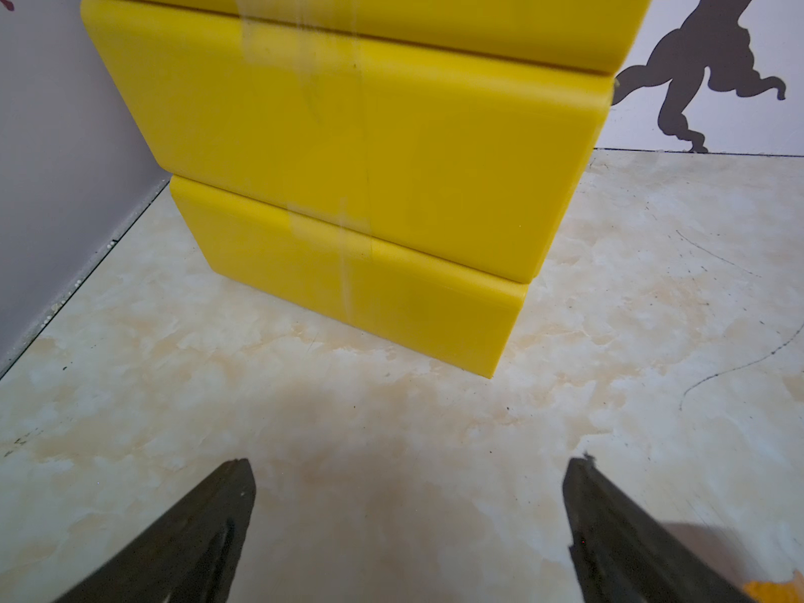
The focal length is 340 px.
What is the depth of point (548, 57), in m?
0.092
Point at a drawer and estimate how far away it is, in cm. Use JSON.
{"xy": [424, 147], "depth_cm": 11.7}
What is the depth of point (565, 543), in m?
0.149
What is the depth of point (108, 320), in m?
0.218
